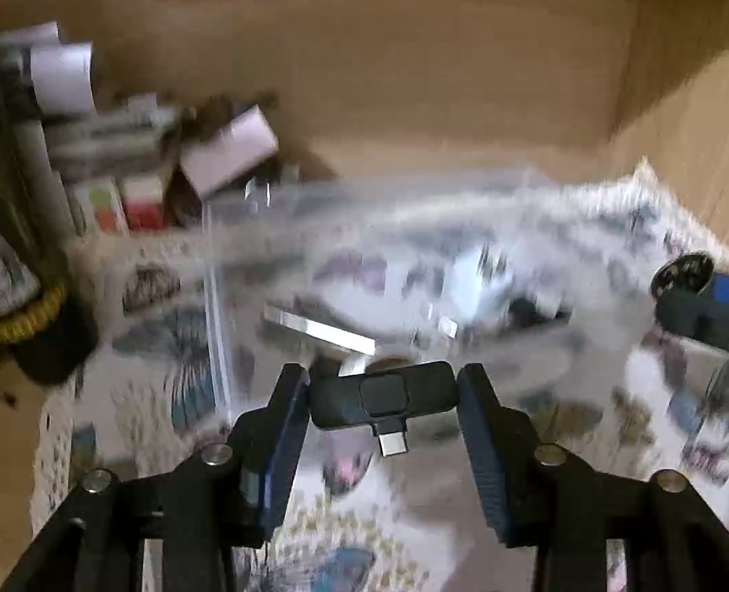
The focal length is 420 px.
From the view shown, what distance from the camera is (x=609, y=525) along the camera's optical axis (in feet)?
0.206

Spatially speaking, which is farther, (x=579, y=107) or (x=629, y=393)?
(x=579, y=107)

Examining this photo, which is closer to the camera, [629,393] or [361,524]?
[361,524]

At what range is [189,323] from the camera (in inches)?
10.23

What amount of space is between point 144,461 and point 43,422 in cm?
8.4

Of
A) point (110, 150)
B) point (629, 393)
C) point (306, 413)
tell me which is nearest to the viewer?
point (306, 413)

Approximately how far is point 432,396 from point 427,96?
340mm

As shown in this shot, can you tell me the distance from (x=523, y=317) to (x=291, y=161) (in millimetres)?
251

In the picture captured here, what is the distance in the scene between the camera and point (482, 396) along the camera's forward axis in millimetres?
101

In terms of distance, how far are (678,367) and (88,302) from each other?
44.7 cm

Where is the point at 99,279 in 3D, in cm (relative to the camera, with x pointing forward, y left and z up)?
(26.1, 19.2, 0.9)

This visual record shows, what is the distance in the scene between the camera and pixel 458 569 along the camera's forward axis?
0.164m

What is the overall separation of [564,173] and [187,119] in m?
0.446

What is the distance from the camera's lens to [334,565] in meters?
0.165

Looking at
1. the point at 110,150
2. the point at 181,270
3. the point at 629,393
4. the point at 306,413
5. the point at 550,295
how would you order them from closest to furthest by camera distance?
the point at 306,413
the point at 110,150
the point at 629,393
the point at 181,270
the point at 550,295

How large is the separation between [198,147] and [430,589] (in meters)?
0.308

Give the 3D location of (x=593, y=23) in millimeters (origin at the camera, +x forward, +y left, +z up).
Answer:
(346, -255, 304)

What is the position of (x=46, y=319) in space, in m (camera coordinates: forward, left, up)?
(0.198, 0.191, -0.017)

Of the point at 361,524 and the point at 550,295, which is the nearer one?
the point at 361,524

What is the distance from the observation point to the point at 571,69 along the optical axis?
38.3cm

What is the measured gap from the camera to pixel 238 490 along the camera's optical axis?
0.246 feet

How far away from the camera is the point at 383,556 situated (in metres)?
0.170

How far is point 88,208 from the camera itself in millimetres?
233
